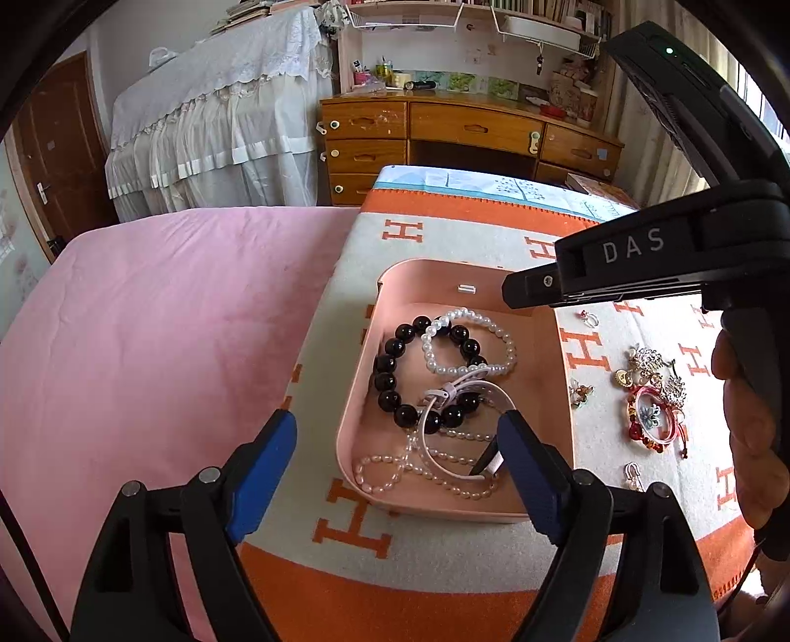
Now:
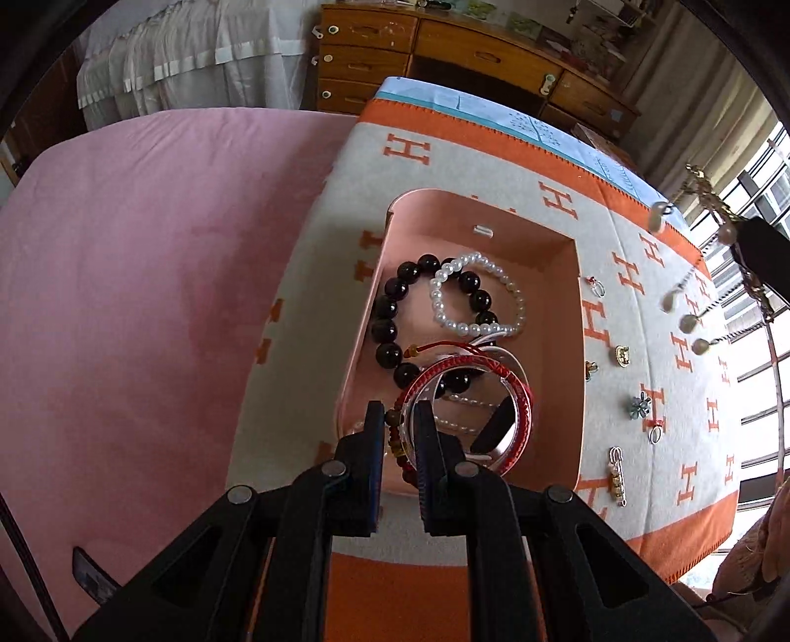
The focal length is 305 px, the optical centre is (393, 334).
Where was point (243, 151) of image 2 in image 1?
[267, 247]
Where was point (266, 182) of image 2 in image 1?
[289, 274]
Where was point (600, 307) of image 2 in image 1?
[595, 337]
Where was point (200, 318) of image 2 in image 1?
[235, 393]
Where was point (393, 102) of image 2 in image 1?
[389, 190]
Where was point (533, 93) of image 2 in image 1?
[524, 154]
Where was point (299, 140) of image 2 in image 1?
[316, 234]
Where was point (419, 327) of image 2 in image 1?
[417, 376]
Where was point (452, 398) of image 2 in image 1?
[449, 434]
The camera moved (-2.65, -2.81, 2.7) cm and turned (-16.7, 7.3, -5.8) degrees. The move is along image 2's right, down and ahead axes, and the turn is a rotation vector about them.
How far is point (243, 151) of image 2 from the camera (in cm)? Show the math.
Match in image 1: (267, 247)
Lens distortion: too large to triangulate
Estimated depth ≈ 40.7 cm
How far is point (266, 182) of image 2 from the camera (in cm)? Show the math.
Match in image 1: (289, 274)
Lens distortion: too large to triangulate
Estimated depth ≈ 38.6 cm
